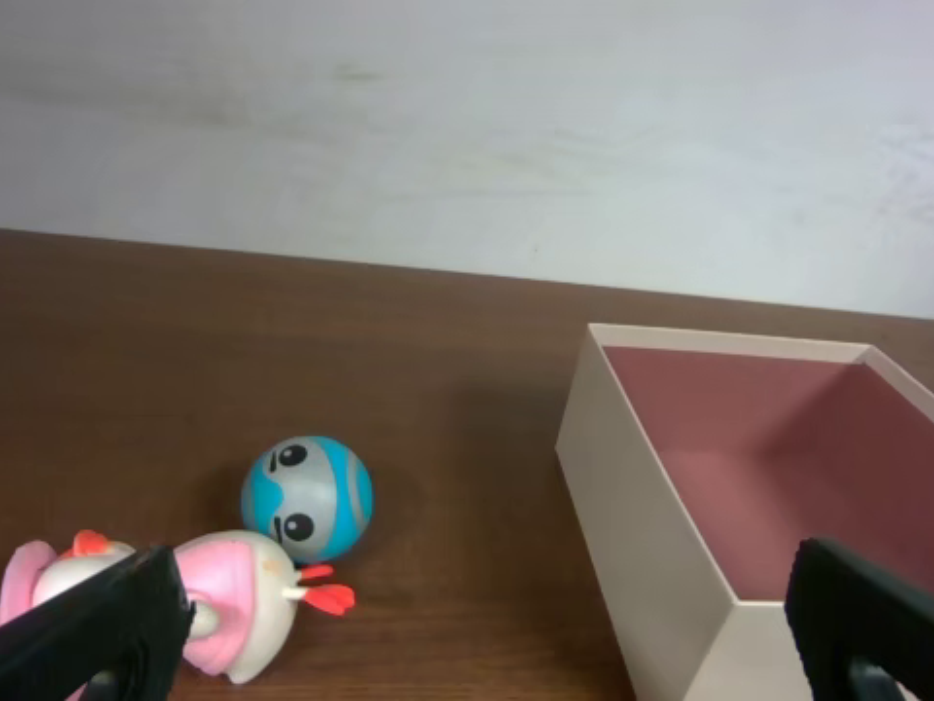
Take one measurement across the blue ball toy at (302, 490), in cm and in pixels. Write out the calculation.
Physical size ~ 5.7 cm
Edge pixels: (257, 460), (363, 532)
Apparent size = sqrt((363 - 257)**2 + (532 - 460)**2) = 128 px
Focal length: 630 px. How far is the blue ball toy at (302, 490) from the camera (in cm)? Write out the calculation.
Distance from the camera = focal length * physical size / apparent size = 630 * 5.7 / 128 = 28.1 cm
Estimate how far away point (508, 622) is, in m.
0.291
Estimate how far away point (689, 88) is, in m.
0.568
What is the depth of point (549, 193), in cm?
60.3
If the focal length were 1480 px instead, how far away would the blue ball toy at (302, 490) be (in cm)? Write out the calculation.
Distance from the camera = focal length * physical size / apparent size = 1480 * 5.7 / 128 = 65.9 cm
